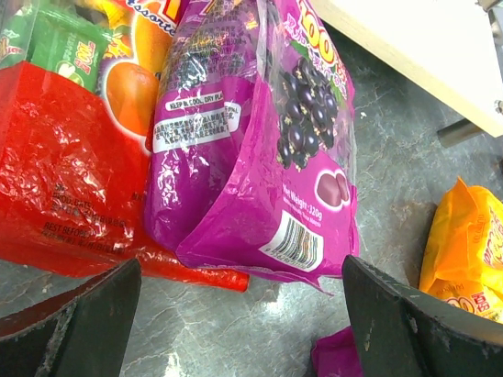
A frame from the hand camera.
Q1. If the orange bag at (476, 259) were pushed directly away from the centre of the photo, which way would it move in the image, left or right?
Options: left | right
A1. right

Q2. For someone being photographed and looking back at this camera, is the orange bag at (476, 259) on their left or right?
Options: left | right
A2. left

